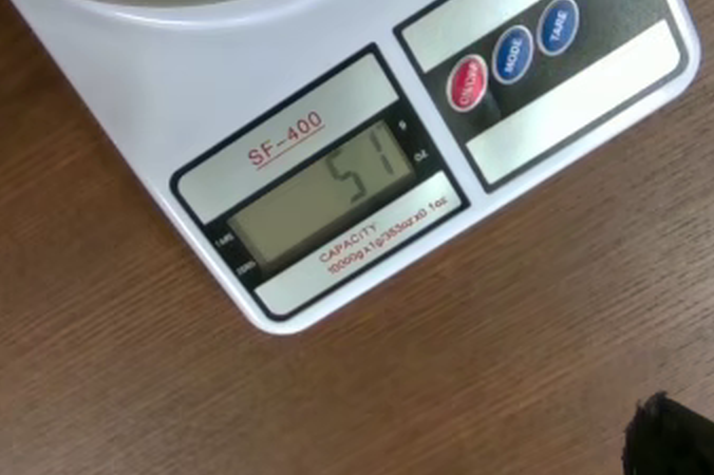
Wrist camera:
How far are the tips of the gripper jaws from the white scale located at (339, 104)?
(A) 109 mm
(B) 51 mm
Answer: (A)
How far are the tips of the gripper jaws from the display located at (339, 186)?
(A) 106 mm
(B) 227 mm
Answer: (A)
